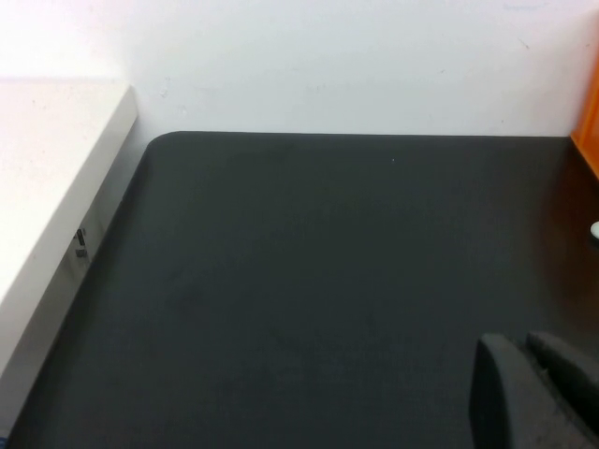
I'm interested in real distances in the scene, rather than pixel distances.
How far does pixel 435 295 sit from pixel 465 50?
241 mm

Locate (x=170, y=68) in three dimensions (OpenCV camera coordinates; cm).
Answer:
(-11.6, -15.2, 52.9)

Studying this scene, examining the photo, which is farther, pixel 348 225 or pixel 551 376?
pixel 348 225

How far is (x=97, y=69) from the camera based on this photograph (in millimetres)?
535

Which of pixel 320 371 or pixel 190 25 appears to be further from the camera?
pixel 190 25

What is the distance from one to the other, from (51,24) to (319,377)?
1.311 feet

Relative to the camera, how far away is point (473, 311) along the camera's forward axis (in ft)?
1.237

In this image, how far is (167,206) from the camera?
467 mm

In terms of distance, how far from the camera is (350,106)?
1.781 ft

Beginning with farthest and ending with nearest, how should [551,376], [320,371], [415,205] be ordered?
[415,205] > [320,371] > [551,376]

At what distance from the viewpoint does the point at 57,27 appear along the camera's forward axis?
1.683 feet

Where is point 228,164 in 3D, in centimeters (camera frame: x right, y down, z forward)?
(-6.1, -6.2, 51.5)

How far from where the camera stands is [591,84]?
51.7 cm

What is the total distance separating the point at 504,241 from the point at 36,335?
1.137 feet

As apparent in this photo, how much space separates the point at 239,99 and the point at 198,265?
203 mm

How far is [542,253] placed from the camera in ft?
1.384

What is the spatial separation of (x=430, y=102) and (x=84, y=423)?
0.401m

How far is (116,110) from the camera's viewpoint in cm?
51.1

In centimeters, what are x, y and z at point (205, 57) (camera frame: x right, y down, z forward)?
(-8.3, -16.0, 52.1)

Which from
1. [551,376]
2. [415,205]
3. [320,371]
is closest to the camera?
[551,376]

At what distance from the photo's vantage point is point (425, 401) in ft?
1.068

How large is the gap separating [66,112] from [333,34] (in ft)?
0.804
